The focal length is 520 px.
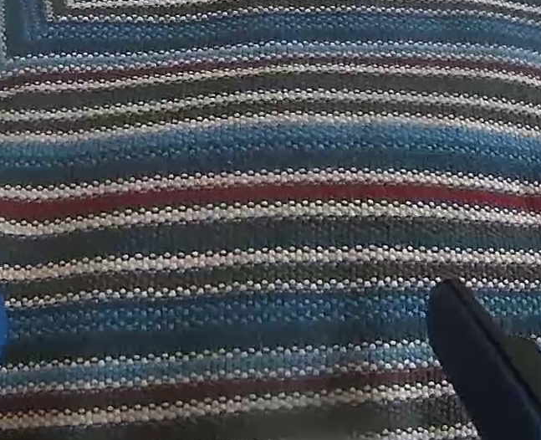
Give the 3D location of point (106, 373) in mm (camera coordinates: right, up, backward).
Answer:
(-79, -78, -240)

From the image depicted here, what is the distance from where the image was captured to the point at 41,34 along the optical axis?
0.324 metres

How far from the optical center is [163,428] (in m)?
0.230

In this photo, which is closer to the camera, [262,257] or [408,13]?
[262,257]

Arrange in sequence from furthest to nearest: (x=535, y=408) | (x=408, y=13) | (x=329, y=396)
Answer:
(x=408, y=13) > (x=329, y=396) > (x=535, y=408)

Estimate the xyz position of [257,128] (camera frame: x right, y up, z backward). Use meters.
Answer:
(-0.008, 0.053, -0.297)

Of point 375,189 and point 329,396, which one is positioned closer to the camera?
point 329,396

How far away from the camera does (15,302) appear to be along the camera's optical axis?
0.826 feet

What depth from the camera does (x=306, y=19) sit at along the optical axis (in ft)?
1.105

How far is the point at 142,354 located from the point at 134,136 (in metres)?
0.128

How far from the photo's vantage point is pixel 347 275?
0.867 ft

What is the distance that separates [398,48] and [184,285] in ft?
0.686

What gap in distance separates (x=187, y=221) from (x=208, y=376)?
84 millimetres

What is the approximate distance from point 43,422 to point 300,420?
126mm

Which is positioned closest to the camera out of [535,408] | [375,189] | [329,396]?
[535,408]

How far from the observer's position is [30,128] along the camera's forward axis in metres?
0.295

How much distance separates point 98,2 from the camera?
337 mm

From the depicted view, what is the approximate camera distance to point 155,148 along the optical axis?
291 millimetres

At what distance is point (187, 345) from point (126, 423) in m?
0.050

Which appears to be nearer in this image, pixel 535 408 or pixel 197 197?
pixel 535 408

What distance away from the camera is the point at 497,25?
0.338 metres

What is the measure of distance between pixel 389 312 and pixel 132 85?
0.206 m

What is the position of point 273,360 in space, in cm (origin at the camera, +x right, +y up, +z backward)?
(0.3, -6.9, -24.7)
